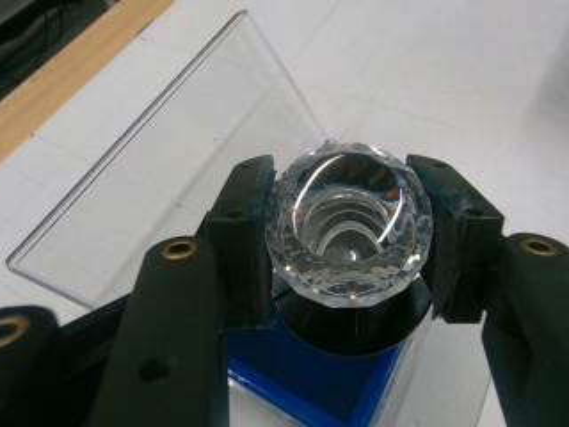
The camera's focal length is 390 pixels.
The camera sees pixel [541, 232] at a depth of 18.4 centimeters.
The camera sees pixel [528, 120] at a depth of 21.8 centimeters.
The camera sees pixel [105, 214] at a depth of 15.3 centimeters.
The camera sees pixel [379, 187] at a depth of 9.8 centimeters.
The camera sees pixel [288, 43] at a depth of 30.0 centimeters.
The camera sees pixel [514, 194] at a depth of 19.7 centimeters.
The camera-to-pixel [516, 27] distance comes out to 25.7 centimeters.
